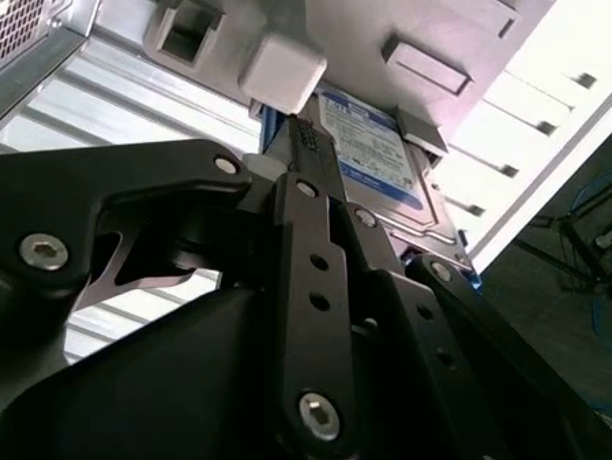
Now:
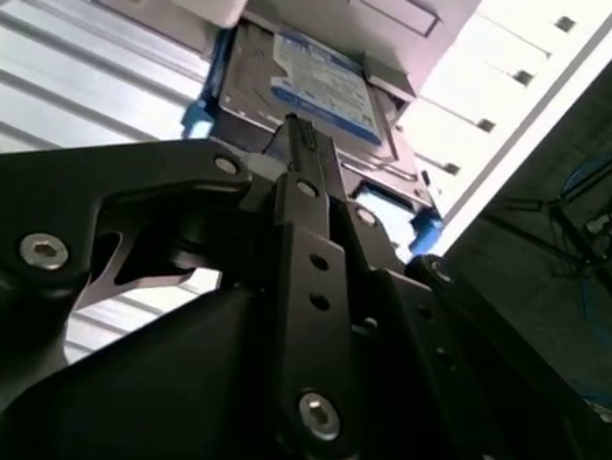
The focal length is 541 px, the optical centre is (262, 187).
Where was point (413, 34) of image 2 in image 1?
[445, 92]
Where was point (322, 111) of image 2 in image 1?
[368, 177]
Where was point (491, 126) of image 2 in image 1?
[514, 172]
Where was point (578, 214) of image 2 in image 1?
[587, 230]
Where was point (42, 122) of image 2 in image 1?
hidden
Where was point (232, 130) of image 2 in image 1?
hidden
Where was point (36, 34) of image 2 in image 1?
[89, 87]
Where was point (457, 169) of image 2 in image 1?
[481, 211]
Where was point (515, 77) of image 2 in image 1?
[539, 127]
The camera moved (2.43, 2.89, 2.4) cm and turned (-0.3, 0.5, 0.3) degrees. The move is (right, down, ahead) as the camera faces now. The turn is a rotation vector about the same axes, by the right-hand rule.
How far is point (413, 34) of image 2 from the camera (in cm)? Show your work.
Same point in image 1: (445, 92)
Lens distortion: small
Corrected for the turn = (445, 92) rotated by (0.3, -0.5, -0.3) degrees = (439, 88)
Parallax in y = 88 - 34 = 54 px
Pixels from centre = 88 - 187 = -99 px
Depth = (focal length * move down - pixels from centre * move ahead) / parallax = (541 * 2.89 - (-99) * 2.4) / 54 = (1563.49 - (-237.6)) / 54 = 1801.09 / 54 = 33.4 cm
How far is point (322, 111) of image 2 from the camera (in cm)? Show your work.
Same point in image 1: (368, 177)
Lens distortion: small
Corrected for the turn = (368, 177) rotated by (0.3, -0.5, -0.3) degrees = (363, 174)
Parallax in y = 174 - 111 = 63 px
Pixels from centre = 174 - 187 = -13 px
Depth = (focal length * move down - pixels from centre * move ahead) / parallax = (541 * 2.89 - (-13) * 2.4) / 63 = (1563.49 - (-31.2)) / 63 = 1594.69 / 63 = 25.3 cm
